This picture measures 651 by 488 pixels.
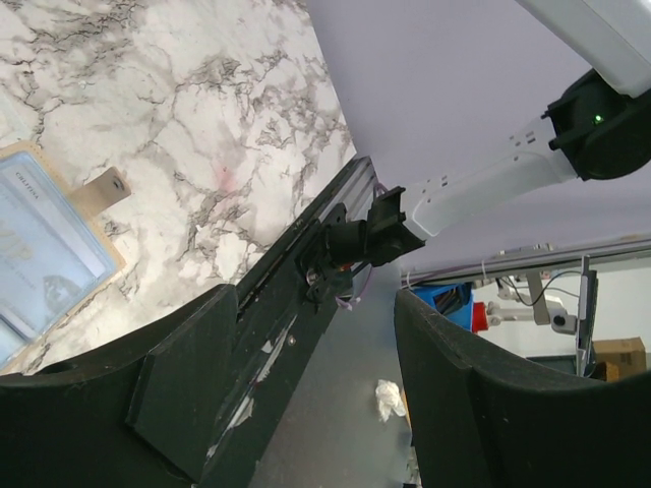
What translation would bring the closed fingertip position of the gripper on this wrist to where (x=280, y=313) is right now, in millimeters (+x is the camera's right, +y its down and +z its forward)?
(-51, 59, 331)

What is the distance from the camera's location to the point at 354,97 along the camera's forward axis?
787 mm

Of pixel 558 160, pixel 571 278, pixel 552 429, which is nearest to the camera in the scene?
pixel 552 429

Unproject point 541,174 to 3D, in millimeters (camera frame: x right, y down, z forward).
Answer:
(221, -77, 409)

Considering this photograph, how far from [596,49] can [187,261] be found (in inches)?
15.10

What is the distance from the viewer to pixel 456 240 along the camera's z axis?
2.863 ft

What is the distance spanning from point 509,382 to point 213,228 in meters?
0.368

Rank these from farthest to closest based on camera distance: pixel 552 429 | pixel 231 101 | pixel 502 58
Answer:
pixel 502 58 → pixel 231 101 → pixel 552 429

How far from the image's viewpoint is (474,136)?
0.762 m

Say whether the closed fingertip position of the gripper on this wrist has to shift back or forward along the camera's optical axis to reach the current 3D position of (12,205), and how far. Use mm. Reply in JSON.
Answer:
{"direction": "forward", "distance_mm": 84}

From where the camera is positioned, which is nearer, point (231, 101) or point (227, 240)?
point (227, 240)

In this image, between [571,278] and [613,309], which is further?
[613,309]

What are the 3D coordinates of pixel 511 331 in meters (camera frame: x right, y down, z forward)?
(1.137, 0.516, 2.463)

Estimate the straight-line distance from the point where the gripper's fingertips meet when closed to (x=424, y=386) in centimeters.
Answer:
5.8

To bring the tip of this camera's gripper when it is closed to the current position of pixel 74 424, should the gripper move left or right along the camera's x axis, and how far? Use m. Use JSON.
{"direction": "left", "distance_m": 0.031}

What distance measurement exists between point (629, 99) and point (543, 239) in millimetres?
518

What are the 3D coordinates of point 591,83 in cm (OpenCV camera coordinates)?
(25.4, -16.0, 38.1)

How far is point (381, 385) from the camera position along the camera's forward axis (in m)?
0.695

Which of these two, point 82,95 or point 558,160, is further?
point 558,160

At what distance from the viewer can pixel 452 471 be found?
8.0cm

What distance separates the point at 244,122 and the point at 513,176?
12.29 inches

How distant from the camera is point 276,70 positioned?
0.569m

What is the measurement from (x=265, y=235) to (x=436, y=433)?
0.406m

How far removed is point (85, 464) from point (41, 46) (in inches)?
12.56

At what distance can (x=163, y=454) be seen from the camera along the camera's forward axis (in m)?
0.088

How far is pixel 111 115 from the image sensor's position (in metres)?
0.316

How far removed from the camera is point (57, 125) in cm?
27.6
